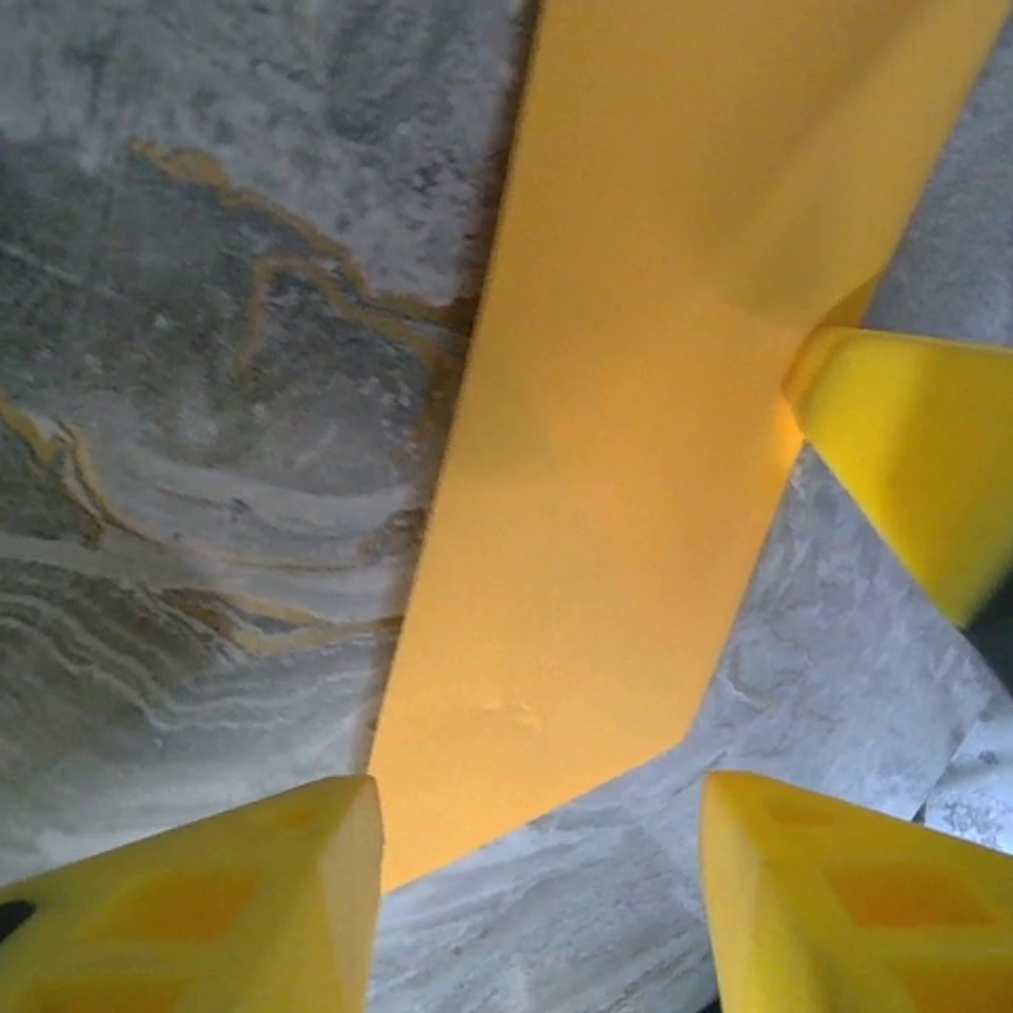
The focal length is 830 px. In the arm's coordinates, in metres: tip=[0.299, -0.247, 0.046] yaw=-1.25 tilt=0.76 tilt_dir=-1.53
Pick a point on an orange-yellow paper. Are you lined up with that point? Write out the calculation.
Orange-yellow paper: at (722, 163)
Where the gripper would land, going straight down: (373, 660)
Error right in the picture: about 0.061 m
Error up in the picture: about 0.054 m
Picture right, in the arm's axes = (cos(yaw), sin(yaw)) = (cos(-1.25), sin(-1.25)) = (0.315, -0.949)
Picture up, in the arm's axes = (-sin(yaw), cos(yaw)) = (0.949, 0.315)
Move = error right * picture right + error up * picture up = 0.061 * (0.315, -0.949) + 0.054 * (0.949, 0.315) = (0.070, -0.041) m
Target = tip + move = (0.299, -0.247) + (0.070, -0.041) = (0.369, -0.288) m
Distance to move = sqrt(0.070^2 + (-0.041)^2) = 0.081 m
Lined up (within 0.02 m)? 0.081 >= 0.02, so no
